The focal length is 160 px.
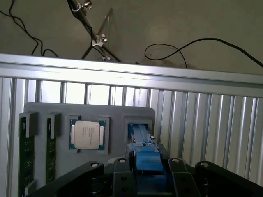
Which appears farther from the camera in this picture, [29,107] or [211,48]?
[211,48]

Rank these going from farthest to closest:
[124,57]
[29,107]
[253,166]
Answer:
[124,57], [253,166], [29,107]

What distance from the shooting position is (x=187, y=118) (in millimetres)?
267

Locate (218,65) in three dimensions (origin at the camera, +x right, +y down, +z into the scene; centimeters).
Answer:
(59.6, -24.1, 109.8)

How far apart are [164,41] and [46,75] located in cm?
96.9

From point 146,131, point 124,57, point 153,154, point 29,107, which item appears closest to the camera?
point 153,154

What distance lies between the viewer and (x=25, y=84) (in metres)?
0.26

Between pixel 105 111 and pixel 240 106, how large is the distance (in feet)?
0.74

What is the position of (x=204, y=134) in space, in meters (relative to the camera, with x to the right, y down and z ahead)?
(0.122, 0.058, 0.269)

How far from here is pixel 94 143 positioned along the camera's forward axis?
9.55 inches

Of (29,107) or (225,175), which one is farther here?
(29,107)

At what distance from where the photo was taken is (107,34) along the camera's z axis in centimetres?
106.7

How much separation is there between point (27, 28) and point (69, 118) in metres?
1.13

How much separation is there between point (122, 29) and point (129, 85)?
927 millimetres

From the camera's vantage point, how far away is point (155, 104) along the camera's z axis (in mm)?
264

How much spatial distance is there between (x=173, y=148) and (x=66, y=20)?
44.46 inches

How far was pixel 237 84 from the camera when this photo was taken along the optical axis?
26.9 centimetres

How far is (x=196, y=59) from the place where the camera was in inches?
43.05

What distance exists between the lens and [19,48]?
1065 millimetres

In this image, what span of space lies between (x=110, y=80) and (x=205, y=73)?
0.513ft

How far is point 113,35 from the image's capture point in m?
1.07

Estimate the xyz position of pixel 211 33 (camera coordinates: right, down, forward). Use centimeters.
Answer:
(54.8, -45.5, 109.5)

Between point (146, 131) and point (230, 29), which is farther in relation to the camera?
point (230, 29)
